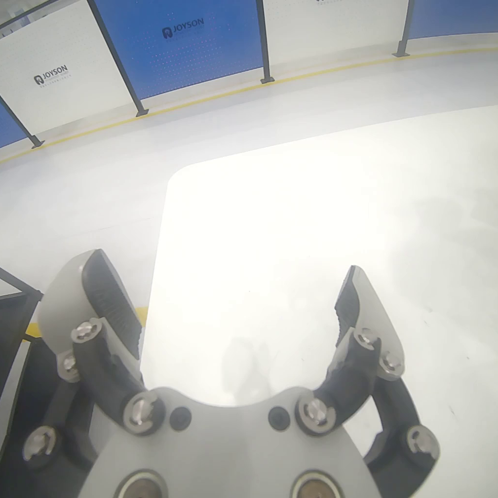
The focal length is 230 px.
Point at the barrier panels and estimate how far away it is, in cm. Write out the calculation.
Location: (185, 43)
Edges: (114, 50), (261, 50)
Apparent span = 261 - 114 = 147 px
Real span ~ 146.7 cm
Depth = focal length * real span / apparent span = 230 * 146.7 / 147 = 229.5 cm
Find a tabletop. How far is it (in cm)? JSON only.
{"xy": [273, 219], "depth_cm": 33.9}
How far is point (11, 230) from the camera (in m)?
1.792
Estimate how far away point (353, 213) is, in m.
0.314
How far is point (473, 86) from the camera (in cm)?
170.8
